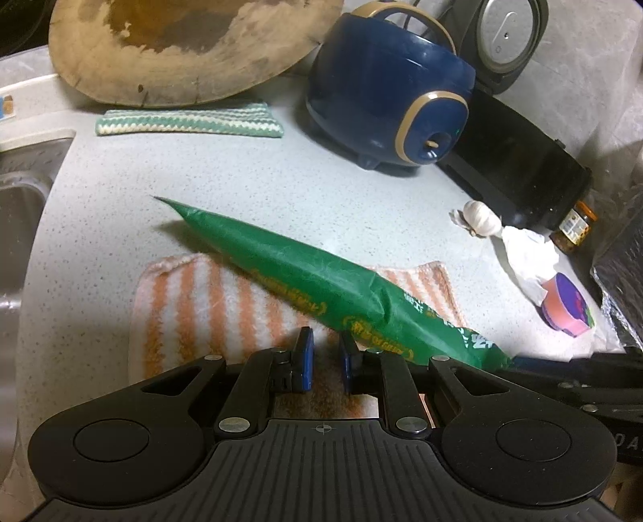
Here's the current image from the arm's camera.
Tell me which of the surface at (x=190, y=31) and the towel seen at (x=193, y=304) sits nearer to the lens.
towel seen at (x=193, y=304)
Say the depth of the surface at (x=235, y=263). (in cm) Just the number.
18
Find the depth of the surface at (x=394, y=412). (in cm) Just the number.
6
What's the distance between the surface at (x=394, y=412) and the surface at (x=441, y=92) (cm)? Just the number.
34
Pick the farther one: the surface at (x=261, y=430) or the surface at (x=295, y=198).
surface at (x=295, y=198)
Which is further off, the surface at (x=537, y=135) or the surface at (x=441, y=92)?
surface at (x=537, y=135)
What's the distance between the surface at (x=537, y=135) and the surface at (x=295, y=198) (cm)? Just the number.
38
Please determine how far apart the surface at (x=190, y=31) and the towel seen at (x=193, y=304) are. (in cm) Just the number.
35
